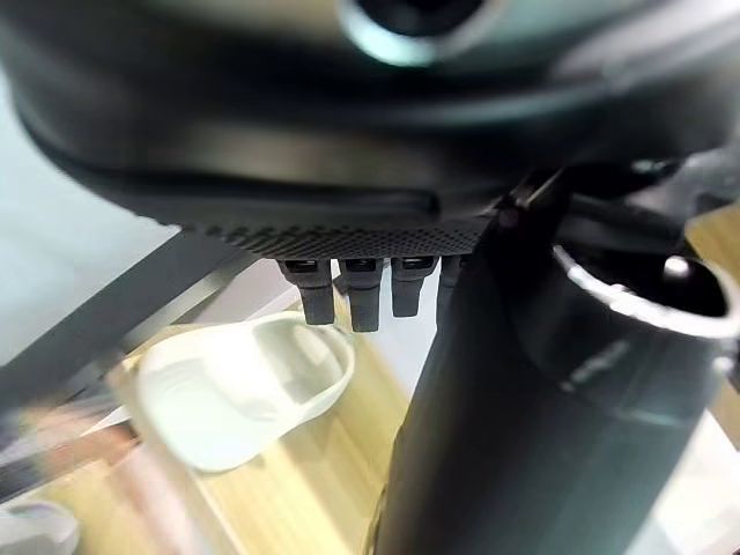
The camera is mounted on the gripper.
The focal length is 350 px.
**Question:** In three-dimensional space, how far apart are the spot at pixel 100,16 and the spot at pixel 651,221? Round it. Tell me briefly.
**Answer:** About 3 inches apart.

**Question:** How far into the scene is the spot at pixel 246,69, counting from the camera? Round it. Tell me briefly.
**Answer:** About 2 inches.

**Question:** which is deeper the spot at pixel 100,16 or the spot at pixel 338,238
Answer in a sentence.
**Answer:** The spot at pixel 338,238 is the more distant one.

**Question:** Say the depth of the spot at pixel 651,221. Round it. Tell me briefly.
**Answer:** Maybe 2 inches.

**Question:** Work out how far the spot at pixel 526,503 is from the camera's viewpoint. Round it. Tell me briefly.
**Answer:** Looks like 3 inches.

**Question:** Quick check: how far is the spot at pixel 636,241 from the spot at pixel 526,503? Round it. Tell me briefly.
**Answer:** roughly 2 inches

